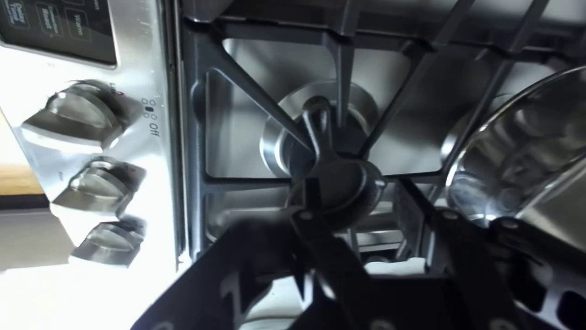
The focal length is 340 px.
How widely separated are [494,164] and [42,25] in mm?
381

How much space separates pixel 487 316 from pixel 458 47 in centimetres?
27.1

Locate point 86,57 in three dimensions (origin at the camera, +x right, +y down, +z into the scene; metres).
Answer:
(-0.144, -0.075, 0.232)

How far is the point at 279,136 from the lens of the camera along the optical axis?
0.346m

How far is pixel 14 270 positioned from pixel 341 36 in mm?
1365

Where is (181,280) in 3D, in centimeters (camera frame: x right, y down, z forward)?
(-3.1, 3.1, 9.2)

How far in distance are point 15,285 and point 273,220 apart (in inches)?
56.81

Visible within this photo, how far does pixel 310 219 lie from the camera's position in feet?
0.409

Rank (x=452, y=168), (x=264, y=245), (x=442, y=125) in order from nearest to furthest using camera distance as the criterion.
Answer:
(x=264, y=245) → (x=452, y=168) → (x=442, y=125)

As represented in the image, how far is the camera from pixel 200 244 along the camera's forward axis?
354mm

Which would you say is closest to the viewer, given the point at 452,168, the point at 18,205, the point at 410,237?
the point at 410,237

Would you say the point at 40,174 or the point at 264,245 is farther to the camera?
the point at 40,174

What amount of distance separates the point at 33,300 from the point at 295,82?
1396 mm

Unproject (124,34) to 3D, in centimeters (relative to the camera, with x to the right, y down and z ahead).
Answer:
(-11.0, -8.5, 21.6)

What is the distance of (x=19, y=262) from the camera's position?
3.792 ft

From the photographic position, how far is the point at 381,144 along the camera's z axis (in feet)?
1.349

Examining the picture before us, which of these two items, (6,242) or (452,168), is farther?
(6,242)

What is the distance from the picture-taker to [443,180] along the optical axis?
0.358 meters

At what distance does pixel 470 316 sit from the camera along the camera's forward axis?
73mm

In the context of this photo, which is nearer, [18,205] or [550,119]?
[550,119]

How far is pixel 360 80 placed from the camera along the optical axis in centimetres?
35.0

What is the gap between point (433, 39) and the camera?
25.6cm

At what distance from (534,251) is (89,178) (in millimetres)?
300
